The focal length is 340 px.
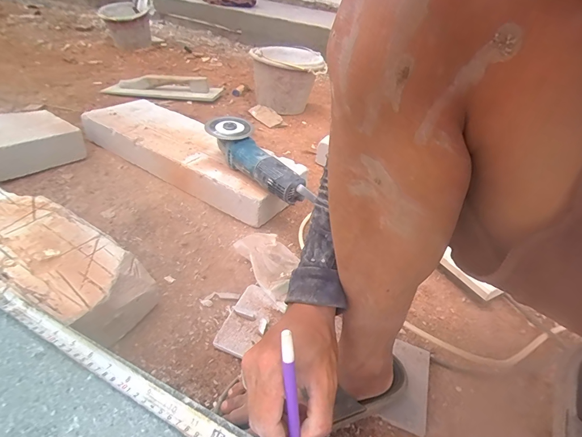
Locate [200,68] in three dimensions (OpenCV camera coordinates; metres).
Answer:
(-0.518, -0.856, 1.932)

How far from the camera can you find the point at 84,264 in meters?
0.47

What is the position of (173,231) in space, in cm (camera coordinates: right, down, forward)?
(-24.5, 2.7, 70.6)

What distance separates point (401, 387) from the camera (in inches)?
17.42

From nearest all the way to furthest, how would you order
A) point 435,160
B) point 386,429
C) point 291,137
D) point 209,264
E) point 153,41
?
point 435,160 → point 386,429 → point 209,264 → point 291,137 → point 153,41

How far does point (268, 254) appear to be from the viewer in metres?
0.64

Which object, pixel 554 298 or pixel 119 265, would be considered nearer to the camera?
pixel 554 298

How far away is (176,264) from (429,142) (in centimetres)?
55.1

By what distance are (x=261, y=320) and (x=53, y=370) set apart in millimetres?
275

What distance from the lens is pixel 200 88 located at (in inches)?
54.13

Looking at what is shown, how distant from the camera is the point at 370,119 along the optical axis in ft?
0.64

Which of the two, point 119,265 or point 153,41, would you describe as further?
point 153,41

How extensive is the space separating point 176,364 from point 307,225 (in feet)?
1.22

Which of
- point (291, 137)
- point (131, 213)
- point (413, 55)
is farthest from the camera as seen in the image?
point (291, 137)

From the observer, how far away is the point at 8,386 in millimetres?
318

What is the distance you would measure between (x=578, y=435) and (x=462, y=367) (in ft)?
0.50

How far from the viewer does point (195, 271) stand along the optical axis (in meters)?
0.63

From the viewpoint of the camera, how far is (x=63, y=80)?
1550 mm

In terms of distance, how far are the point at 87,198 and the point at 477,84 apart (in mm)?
815

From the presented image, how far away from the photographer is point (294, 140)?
1152 millimetres

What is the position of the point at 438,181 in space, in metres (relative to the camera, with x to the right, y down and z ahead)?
(0.088, -0.022, 0.202)

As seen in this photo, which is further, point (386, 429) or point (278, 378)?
point (386, 429)

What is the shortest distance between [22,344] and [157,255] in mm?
305
